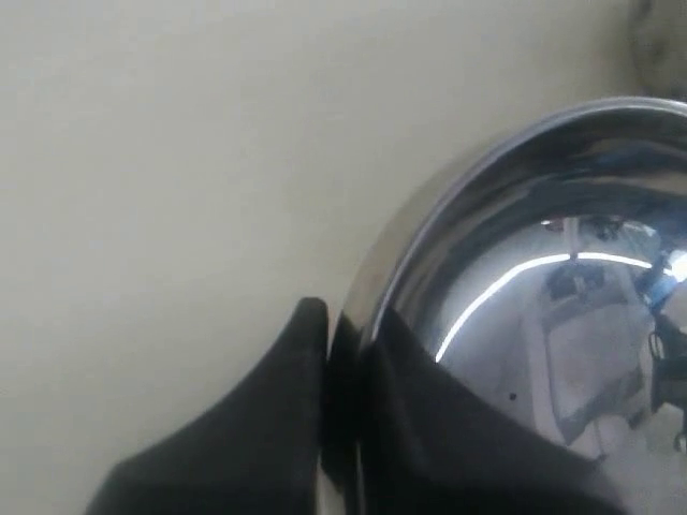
Input: Not the pixel distance, the real one: how far is the spot at pixel column 595, row 443 from the spot at pixel column 104, row 54? Measure in metres.
Output: 0.203
Input: Tell me how far it is between the spot at pixel column 513, row 320 and the spot at pixel column 381, row 40. Measure in metres.
Output: 0.127
Input: what is distance of the spot at pixel column 513, row 320 to the camera
Measure in metres.
Output: 0.150
Input: Determine whether the spot at pixel column 595, row 443 or the spot at pixel column 104, row 54 is closer to the camera.
Output: spot at pixel column 595, row 443
Input: Can you tell how far the spot at pixel column 381, row 40 is from the camera? Measure in metres.
Output: 0.216
Input: Report the depth value at the spot at pixel column 184, row 318. Measure in metres.
Output: 0.182
Input: How far off is the spot at pixel column 68, row 48 from whoever took this picture? Measure in metres.
Output: 0.189
Input: Tell me the distance from the viewpoint to the spot at pixel column 15, row 54. Measure in metres.
Output: 0.185
